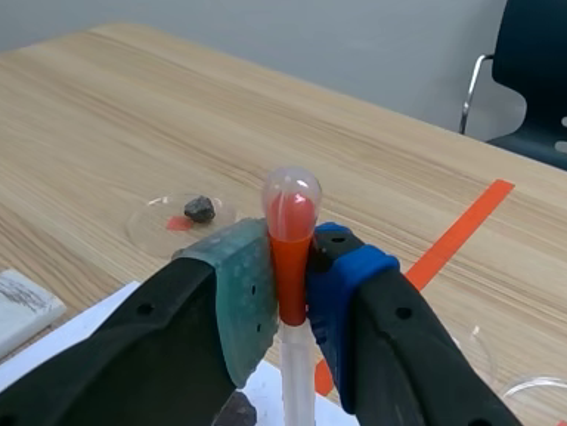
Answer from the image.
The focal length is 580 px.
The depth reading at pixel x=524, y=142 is 119.5 centimetres.
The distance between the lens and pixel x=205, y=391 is 9.8 centimetres.
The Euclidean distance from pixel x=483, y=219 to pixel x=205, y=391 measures 46.2 centimetres.
